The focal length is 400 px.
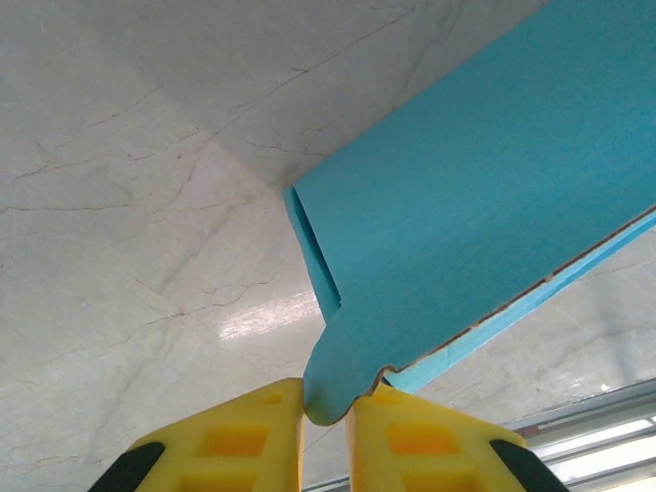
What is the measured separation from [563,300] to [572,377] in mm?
61

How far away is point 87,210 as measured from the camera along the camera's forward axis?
20.9 centimetres

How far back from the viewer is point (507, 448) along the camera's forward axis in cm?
6.1

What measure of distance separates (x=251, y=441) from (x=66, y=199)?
19.0 centimetres

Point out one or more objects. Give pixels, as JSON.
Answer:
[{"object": "paper box", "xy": [472, 195]}]

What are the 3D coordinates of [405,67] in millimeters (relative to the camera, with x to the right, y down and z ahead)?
(42, -91, 203)

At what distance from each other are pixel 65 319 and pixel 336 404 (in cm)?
20.7

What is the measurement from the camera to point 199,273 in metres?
0.23

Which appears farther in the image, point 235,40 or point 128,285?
point 128,285

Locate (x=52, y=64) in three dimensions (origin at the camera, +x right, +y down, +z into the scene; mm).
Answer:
(-127, -86, 188)

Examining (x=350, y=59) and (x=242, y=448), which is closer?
(x=242, y=448)

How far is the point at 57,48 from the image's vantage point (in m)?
0.19

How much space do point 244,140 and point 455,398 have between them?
0.692 ft

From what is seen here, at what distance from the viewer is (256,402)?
0.254ft

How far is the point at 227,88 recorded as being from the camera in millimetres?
198

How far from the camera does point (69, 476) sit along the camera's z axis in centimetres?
25.7

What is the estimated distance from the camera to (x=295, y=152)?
0.691ft

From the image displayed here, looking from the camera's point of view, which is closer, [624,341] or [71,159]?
[71,159]
